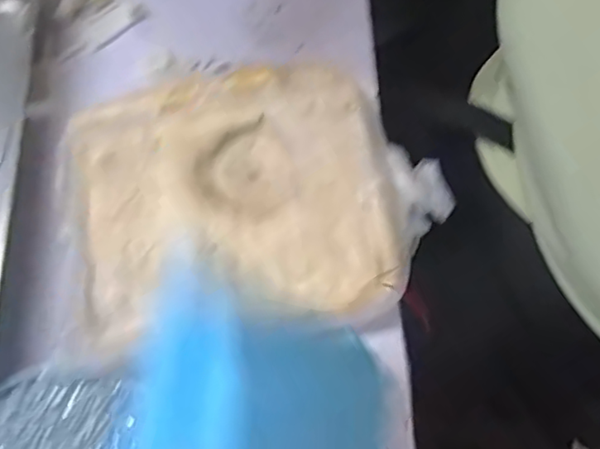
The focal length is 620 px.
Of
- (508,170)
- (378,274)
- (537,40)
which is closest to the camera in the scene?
(537,40)

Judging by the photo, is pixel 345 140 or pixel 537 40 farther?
pixel 345 140

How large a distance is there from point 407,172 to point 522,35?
0.332 ft

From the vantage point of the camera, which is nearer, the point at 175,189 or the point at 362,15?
the point at 175,189

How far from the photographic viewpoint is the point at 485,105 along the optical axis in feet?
1.44

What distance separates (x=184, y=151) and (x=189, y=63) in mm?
75

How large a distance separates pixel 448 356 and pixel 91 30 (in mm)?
338

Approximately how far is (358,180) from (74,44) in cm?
21.4

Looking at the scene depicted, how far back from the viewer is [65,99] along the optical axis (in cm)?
40.1

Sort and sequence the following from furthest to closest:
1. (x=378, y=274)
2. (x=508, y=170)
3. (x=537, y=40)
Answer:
(x=508, y=170) → (x=378, y=274) → (x=537, y=40)

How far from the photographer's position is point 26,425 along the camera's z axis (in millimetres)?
342

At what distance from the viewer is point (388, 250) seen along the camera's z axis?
34.8 cm

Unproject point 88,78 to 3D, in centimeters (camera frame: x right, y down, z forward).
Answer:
(-13.7, -9.6, 40.8)

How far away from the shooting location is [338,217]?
354 mm

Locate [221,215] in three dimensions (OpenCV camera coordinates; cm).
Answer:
(-4.5, -0.6, 36.1)

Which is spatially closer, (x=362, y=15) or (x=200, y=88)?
(x=200, y=88)

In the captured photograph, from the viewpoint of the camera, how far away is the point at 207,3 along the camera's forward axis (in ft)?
1.40

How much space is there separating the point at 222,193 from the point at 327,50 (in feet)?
0.40

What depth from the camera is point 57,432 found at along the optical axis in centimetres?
34.3

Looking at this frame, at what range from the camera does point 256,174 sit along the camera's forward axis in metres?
0.38

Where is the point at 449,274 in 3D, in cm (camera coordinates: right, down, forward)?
(11.1, 3.7, 45.3)

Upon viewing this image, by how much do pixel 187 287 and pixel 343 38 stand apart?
19.6cm

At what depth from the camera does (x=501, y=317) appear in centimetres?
44.6
